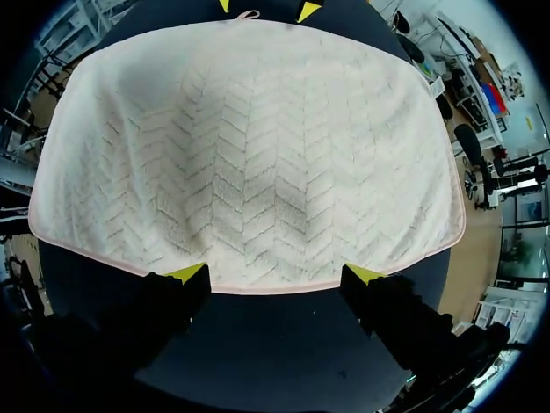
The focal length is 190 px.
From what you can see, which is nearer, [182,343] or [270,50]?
[182,343]

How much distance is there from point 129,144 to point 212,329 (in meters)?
0.204

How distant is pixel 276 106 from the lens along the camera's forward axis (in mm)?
159

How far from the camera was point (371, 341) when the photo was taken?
0.159 metres

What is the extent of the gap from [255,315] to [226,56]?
279 mm

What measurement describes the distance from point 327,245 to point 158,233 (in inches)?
5.82

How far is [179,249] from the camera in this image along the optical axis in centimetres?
13.9

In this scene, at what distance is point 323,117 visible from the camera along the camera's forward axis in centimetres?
16.2

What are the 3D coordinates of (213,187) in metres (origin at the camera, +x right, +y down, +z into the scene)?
(-0.052, -0.016, 0.148)

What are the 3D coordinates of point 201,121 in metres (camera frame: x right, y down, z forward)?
(-0.070, -0.081, 0.154)

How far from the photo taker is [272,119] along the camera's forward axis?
15.8 centimetres

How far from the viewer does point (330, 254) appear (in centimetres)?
15.2

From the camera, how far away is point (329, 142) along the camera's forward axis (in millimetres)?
160

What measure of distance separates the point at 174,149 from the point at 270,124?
0.092 metres

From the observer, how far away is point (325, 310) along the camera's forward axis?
0.155m

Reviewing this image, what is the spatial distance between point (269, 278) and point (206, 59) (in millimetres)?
250

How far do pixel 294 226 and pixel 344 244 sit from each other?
4.9cm

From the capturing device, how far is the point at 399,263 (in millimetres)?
159

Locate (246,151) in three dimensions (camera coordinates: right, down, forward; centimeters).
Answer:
(-2.5, -4.7, 15.4)
